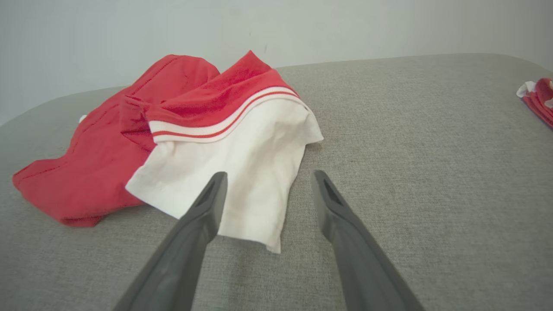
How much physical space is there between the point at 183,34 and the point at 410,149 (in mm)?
604

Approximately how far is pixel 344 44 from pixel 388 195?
488 millimetres

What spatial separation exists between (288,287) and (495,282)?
112 millimetres

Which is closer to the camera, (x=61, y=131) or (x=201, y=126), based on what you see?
(x=201, y=126)

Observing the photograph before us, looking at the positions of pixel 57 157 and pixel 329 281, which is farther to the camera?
pixel 57 157

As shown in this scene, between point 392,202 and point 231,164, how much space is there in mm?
114

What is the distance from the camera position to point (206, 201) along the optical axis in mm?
90

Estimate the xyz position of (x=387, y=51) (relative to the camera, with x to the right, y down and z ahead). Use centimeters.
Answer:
(26.6, -28.9, 49.8)

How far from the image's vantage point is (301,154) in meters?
0.177

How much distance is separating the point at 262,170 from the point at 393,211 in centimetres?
9.4

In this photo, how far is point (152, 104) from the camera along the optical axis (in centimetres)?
16.1

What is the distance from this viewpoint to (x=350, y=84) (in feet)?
0.887

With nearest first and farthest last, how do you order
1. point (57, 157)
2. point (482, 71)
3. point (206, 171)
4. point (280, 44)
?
point (206, 171) < point (57, 157) < point (482, 71) < point (280, 44)

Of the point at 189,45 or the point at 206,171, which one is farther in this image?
the point at 189,45

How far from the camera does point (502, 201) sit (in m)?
0.135

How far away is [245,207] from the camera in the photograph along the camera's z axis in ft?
0.464

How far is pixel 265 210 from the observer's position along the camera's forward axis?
0.142 m

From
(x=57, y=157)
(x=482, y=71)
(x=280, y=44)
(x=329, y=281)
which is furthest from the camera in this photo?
(x=280, y=44)

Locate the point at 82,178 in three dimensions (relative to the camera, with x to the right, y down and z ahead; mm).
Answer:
(-167, 6, 175)

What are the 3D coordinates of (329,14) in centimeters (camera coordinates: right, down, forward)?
(11.9, -35.5, 46.9)

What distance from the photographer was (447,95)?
227 millimetres

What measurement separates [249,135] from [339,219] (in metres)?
0.098

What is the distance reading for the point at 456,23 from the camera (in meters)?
0.444
